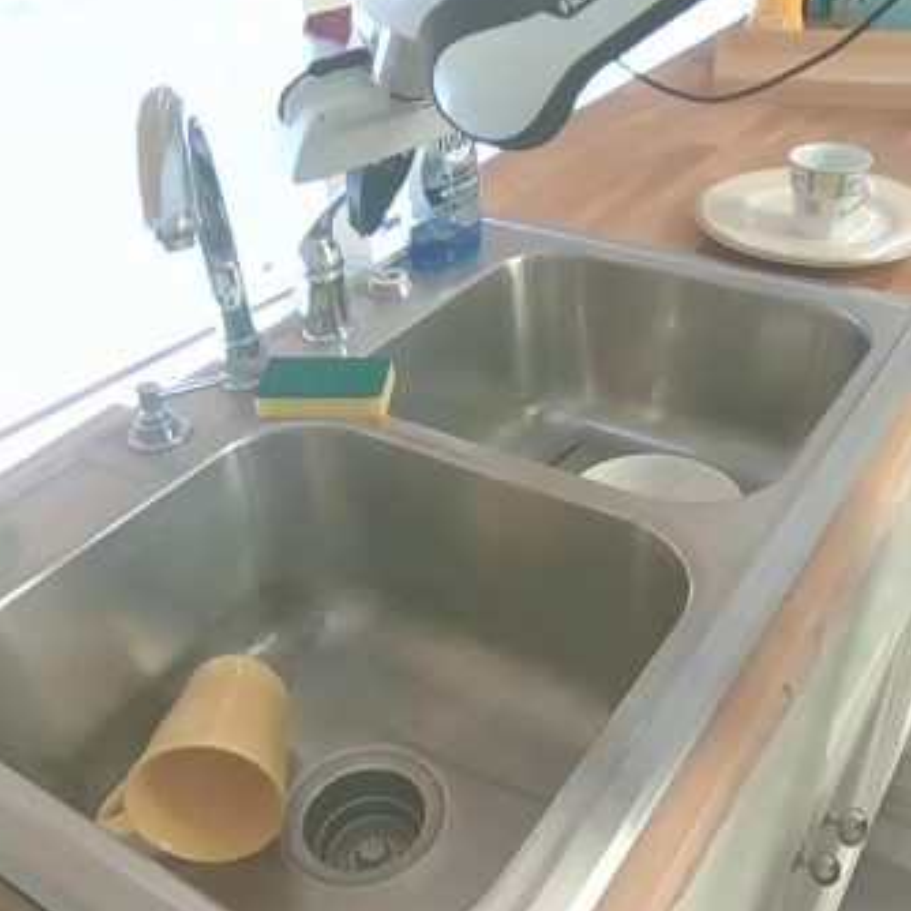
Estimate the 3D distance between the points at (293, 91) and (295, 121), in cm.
2.2
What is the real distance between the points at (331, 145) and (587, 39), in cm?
24.6
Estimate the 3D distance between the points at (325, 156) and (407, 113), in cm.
7.3
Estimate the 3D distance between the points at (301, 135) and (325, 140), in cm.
2.4
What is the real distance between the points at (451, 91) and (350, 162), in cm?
19.0
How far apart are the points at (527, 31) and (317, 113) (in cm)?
19.7
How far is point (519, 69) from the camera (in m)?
0.598
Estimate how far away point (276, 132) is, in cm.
74.9
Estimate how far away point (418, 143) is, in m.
0.826
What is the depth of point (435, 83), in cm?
62.6
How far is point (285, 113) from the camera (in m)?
0.727
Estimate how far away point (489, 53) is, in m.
0.597
